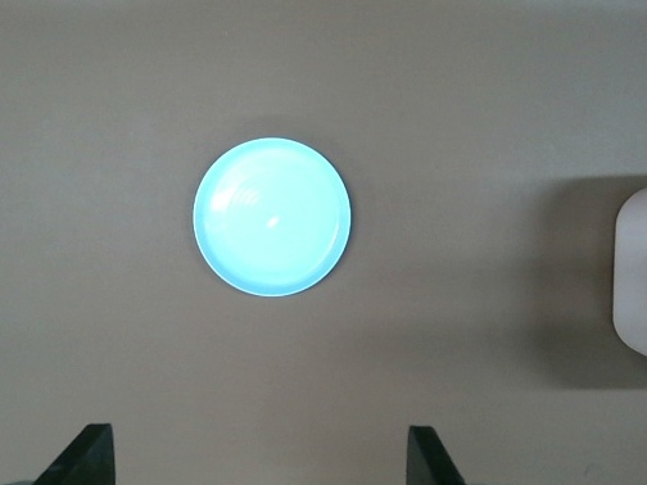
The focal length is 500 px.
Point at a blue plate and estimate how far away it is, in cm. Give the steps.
Pixel: (271, 208)
Opposite edges: (272, 139), (272, 295)
Size in the image = 295 - 139 = 156 px
Physical size ≈ 18.5 cm
Depth = focal length · physical size / size in the image = 500 · 18.5 / 156 = 59.3 cm
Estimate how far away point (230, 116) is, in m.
0.595
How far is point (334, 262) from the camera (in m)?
0.592
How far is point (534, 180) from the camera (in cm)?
58.7
